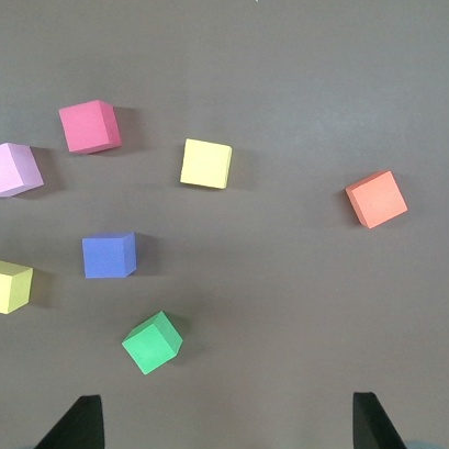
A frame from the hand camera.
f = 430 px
> If the arm must grab whichever item is horizontally nearer the right edge of the image, which does it take, the yellow cube at pixel (1, 283) or the pink block at pixel (91, 128)?
the pink block
> Rotate this image 180 degrees: would the yellow cube at pixel (1, 283) then appear lower than the pink block at pixel (91, 128)?
no
> Putting the yellow cube at pixel (1, 283) and the pink block at pixel (91, 128) in a lunchbox without changing their sideways order in the image, on which side does the yellow cube at pixel (1, 283) end up: left or right?
left
